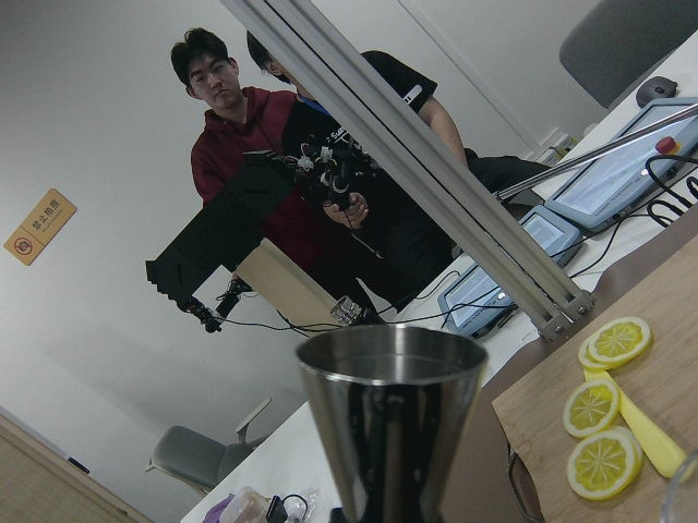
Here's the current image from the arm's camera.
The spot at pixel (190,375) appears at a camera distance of 2.643 meters.
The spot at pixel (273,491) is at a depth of 1.139 meters.
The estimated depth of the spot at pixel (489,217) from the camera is 0.543 meters.
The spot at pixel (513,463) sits 0.492 meters from the camera.
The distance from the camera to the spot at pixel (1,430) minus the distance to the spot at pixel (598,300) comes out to 1.285 meters.
